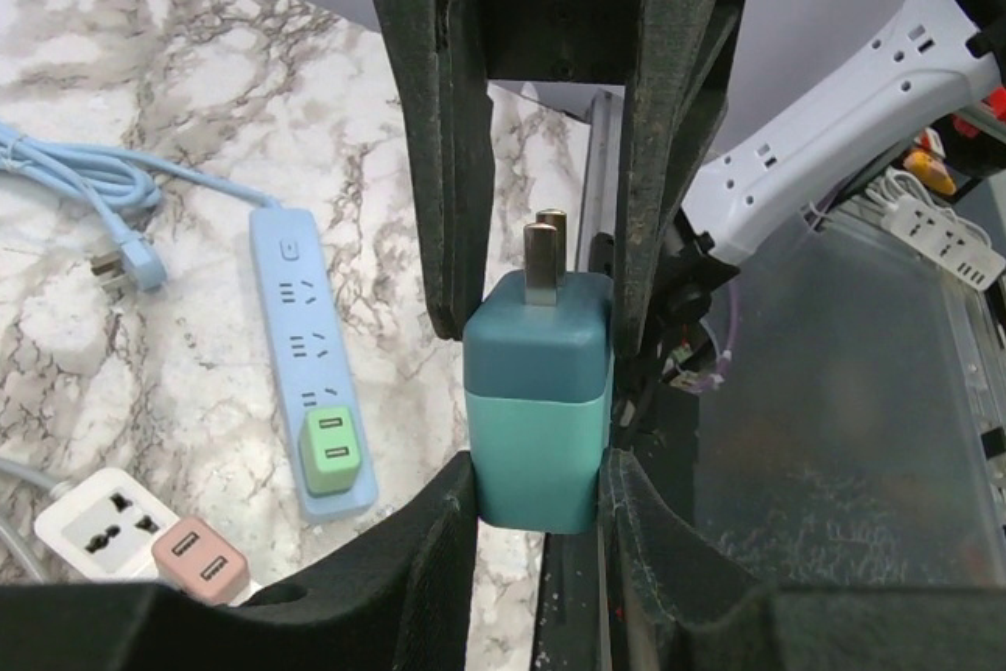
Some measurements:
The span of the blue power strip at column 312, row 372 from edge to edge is 4.4 centimeters.
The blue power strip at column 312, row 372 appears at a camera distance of 43.8 centimeters.
